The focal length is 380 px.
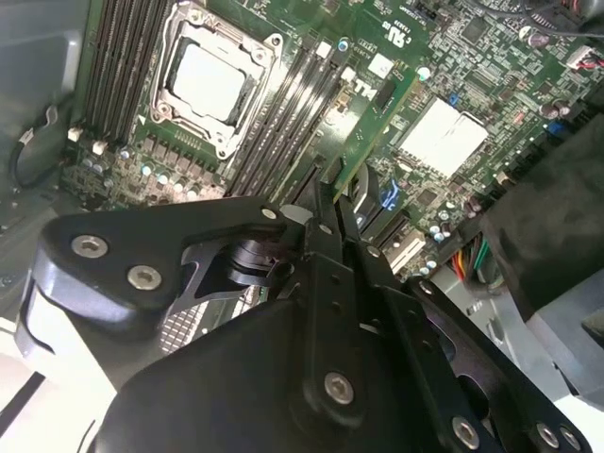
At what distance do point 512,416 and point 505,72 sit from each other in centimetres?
22.1

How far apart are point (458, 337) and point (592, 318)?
4.43 inches

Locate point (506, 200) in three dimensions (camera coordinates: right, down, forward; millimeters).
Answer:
(138, -16, 250)

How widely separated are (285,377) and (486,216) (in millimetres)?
236

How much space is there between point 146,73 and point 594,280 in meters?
0.297

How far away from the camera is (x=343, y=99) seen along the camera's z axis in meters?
0.257

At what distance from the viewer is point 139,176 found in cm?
31.8

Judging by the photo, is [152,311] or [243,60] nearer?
[152,311]

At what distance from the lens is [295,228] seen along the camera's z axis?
12.7cm

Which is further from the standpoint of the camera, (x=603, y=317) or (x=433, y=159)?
(x=433, y=159)

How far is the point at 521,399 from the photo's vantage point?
3.49 inches

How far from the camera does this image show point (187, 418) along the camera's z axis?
2.24 inches

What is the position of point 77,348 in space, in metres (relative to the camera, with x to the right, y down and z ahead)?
(-0.042, 0.024, 0.070)

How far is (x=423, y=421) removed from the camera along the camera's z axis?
6.8cm

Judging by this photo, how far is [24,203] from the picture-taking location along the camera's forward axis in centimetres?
27.7

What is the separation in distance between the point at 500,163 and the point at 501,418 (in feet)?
0.734

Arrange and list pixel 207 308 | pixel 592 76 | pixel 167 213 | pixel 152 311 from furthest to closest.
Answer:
pixel 207 308 > pixel 592 76 > pixel 167 213 > pixel 152 311

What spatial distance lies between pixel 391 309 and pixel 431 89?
0.198 meters

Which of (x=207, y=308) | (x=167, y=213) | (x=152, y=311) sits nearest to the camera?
(x=152, y=311)

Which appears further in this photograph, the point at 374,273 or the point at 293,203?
the point at 293,203

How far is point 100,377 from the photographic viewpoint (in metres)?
0.067

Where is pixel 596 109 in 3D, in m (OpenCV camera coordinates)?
(0.185, -0.071, 0.231)

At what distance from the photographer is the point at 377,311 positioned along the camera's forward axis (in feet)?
0.336
